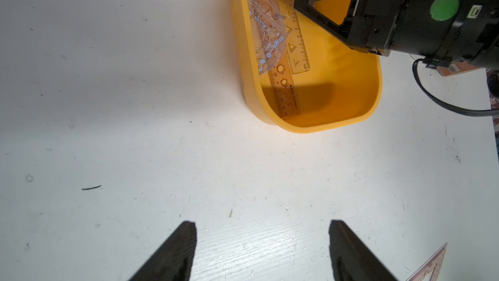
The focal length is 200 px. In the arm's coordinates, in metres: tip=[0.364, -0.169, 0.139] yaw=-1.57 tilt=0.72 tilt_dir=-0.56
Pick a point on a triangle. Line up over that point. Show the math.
Triangle: pixel (423, 278)
Spot straight below the gripper: (213, 182)
Offset right in the picture ≈ 0.353 m
Offset up in the picture ≈ -0.175 m
Picture right, in the arm's axes = (cos(yaw), sin(yaw)) = (cos(-1.57), sin(-1.57)) = (0.001, -1.000)
Picture up, in the arm's axes = (-sin(yaw), cos(yaw)) = (1.000, 0.001)
Move = offset right · picture right + offset up · picture up = 0.353 · (0.001, -1.000) + (-0.175) · (1.000, 0.001) = (-0.175, -0.353) m
Target = tip + move = (0.364, -0.169) + (-0.175, -0.353) = (0.189, -0.522) m
Length of the move = √((-0.175)² + (-0.353)²) = 0.394 m
Already lined up (within 0.02 m)? 0.394 ≥ 0.02, so no
